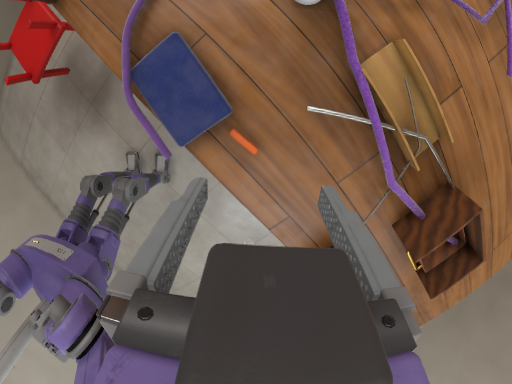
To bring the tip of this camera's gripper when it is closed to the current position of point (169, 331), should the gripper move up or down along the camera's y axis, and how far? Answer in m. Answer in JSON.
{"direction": "down", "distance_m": 0.035}

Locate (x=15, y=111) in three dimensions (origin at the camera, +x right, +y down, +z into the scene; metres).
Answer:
(-1.938, -0.649, 1.107)

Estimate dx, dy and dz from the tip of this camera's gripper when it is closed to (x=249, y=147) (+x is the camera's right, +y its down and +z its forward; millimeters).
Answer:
(-17, -79, 243)

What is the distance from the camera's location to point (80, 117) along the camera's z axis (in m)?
1.145

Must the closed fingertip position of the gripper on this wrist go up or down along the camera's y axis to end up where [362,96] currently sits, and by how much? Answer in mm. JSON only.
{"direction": "up", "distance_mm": 154}

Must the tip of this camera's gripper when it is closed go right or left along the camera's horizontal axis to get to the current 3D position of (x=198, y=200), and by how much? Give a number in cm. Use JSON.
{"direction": "left", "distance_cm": 4.0}

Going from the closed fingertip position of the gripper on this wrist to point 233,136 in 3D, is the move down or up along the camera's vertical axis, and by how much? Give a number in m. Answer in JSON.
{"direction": "up", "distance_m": 0.097}

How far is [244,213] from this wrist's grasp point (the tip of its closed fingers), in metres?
1.226

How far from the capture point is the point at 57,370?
2.640ft

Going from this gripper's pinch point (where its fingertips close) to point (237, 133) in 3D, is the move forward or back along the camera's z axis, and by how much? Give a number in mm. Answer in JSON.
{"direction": "forward", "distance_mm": 234}

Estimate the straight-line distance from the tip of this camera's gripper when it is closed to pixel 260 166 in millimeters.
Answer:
278

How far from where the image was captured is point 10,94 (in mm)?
1037

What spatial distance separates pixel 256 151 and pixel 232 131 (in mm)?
55

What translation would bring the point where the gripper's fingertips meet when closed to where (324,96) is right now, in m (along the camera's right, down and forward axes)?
(0.113, -0.165, 0.205)

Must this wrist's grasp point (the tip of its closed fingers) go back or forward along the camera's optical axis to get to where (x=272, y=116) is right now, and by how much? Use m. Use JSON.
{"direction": "forward", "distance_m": 0.229}

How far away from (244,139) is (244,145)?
11 mm

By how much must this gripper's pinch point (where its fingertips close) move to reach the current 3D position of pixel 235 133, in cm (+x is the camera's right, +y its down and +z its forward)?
(-4.1, -10.2, 23.3)

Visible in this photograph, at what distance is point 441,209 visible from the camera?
396 mm

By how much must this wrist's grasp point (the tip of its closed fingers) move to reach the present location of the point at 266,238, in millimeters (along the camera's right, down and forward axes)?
(60, 292, 1295)
